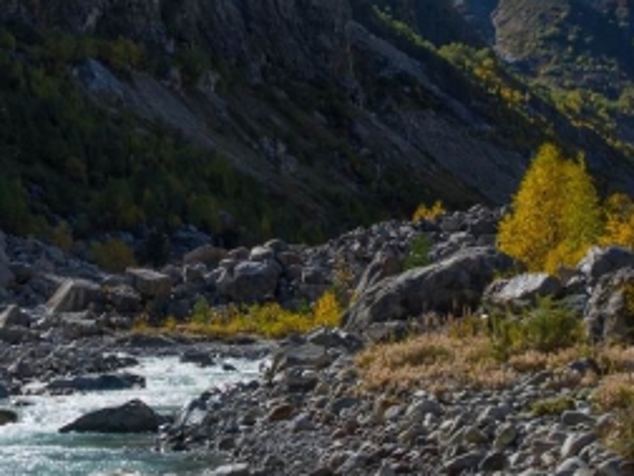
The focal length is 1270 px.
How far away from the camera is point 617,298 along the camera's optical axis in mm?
24821

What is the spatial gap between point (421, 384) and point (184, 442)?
5911mm

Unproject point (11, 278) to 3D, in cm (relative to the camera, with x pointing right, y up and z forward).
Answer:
(-1687, -218, 7047)

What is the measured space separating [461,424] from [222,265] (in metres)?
58.8

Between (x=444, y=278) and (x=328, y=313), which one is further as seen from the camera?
(x=328, y=313)

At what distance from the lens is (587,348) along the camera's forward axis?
77.7 ft

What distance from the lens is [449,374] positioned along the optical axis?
25716mm

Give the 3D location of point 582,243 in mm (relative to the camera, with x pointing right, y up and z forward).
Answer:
(12320, -190, 59526)

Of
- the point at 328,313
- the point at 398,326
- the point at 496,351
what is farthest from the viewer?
the point at 328,313

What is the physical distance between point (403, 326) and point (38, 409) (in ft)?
33.8

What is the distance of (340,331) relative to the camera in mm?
42310

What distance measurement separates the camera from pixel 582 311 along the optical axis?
2644 centimetres

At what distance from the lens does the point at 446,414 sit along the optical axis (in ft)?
72.9

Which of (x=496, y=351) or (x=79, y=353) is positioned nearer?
(x=496, y=351)

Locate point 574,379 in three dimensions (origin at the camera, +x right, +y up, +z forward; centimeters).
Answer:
(431, -233, 2167)

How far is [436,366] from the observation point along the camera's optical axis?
1047 inches

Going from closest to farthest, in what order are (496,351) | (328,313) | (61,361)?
(496,351), (61,361), (328,313)

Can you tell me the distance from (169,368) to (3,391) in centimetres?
1012

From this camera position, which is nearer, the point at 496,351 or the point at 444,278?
the point at 496,351

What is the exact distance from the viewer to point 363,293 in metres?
46.4

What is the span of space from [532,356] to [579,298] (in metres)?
3.41

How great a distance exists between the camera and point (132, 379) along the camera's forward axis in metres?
41.8

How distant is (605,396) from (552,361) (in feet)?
15.5
